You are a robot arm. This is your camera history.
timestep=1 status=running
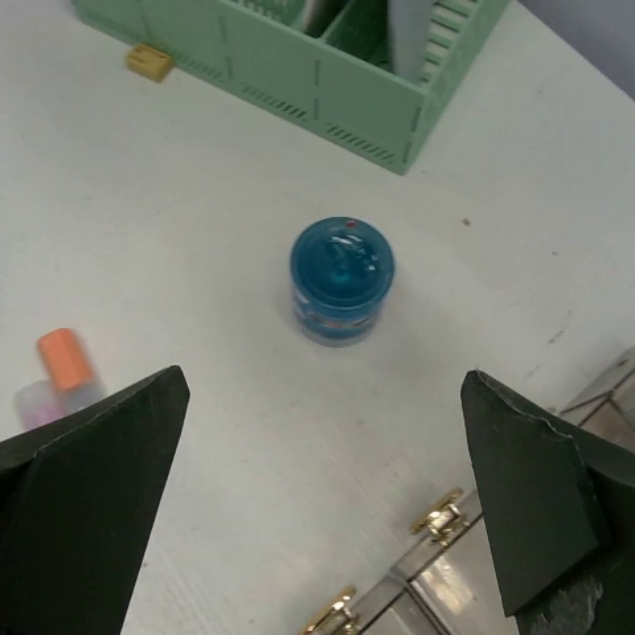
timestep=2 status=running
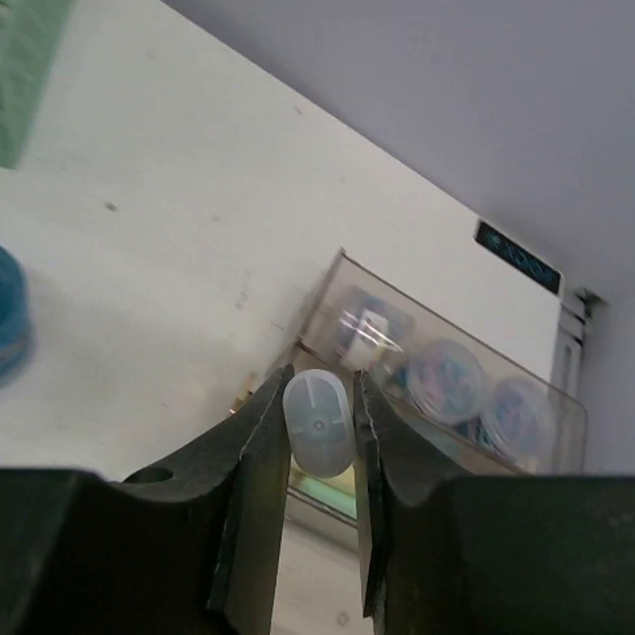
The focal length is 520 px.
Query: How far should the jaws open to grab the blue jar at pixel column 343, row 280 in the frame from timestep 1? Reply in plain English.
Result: In reality, the blue jar at pixel column 343, row 280 in the frame from timestep 1 is 6.0 centimeters wide.
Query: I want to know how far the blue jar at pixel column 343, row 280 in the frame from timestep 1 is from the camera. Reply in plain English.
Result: Measured from the camera, the blue jar at pixel column 343, row 280 in the frame from timestep 1 is 31.1 centimeters away.
